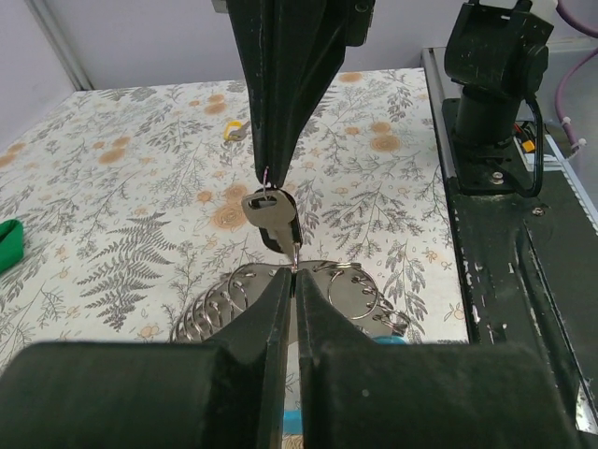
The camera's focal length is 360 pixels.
1. Say the depth of the point at column 59, row 270. Measure in cm.
38.7 cm
2. Order the point at column 464, row 145 and the point at column 255, row 148 by distance to the camera: which is closest?
The point at column 255, row 148
3. Give the depth of the point at column 170, row 62 relative to the camera. Measure in cm.
74.1 cm
4. How far is the point at column 255, row 148 to the point at column 286, row 218, in cm?
3.8 cm
5. Figure out whether the point at column 332, row 229 or the point at column 70, row 97 is nearer the camera.
The point at column 332, row 229
6. Camera distance of the point at column 286, row 218, in cm?
17.5 cm
7. How far is it from the point at column 464, row 145 over to the point at column 332, row 229, in cm?
19.5 cm
8. How far apart, point to point, are the point at column 170, row 62 and the point at column 59, row 270, in cm?
52.5 cm
